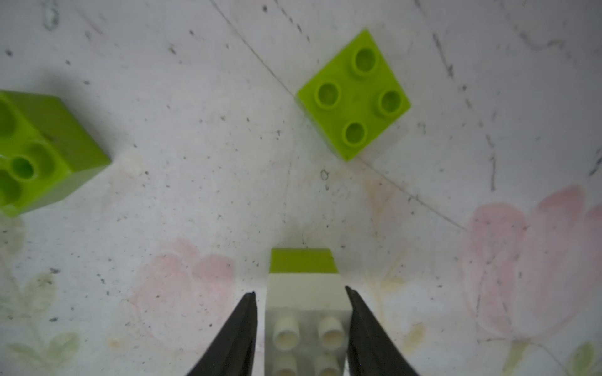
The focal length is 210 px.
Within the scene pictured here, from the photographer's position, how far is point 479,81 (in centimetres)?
9.9

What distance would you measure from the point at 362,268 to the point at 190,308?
0.324 ft

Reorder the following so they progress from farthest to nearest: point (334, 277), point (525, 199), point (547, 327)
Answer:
point (547, 327) → point (525, 199) → point (334, 277)

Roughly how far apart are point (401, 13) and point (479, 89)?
0.050 metres

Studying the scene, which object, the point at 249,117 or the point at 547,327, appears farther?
the point at 547,327

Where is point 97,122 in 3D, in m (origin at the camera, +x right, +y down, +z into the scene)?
(-0.087, -0.026, 0.092)

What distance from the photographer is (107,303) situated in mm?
113

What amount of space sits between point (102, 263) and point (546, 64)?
23.6 cm

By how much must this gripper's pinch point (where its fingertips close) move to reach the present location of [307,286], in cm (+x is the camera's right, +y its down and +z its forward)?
(0.3, -1.2, -0.9)

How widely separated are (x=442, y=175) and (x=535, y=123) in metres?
0.051

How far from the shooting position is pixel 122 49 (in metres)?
0.086

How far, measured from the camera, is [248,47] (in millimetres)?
89

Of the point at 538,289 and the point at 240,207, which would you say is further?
the point at 538,289

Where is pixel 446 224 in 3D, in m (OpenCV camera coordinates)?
(0.082, 0.020, 0.116)

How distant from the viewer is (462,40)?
94mm

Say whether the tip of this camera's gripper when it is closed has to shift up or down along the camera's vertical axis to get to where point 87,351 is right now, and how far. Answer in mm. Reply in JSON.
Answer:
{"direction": "down", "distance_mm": 37}

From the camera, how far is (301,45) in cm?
9.1

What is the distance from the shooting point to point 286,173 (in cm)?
10.3

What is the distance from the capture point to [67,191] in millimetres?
91

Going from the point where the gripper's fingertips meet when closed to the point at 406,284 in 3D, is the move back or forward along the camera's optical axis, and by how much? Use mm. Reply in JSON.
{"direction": "forward", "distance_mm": 29}

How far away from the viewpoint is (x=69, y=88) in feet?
0.289

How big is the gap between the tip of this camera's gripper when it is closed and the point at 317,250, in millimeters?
27

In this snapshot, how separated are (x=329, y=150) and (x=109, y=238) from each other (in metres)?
0.116

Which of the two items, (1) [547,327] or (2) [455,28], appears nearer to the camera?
(2) [455,28]

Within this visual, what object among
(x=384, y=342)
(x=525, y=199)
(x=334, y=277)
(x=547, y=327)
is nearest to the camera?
(x=384, y=342)

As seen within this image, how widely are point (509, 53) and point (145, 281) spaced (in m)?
0.208

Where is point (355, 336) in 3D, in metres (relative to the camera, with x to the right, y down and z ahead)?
(0.021, 0.053, 0.079)
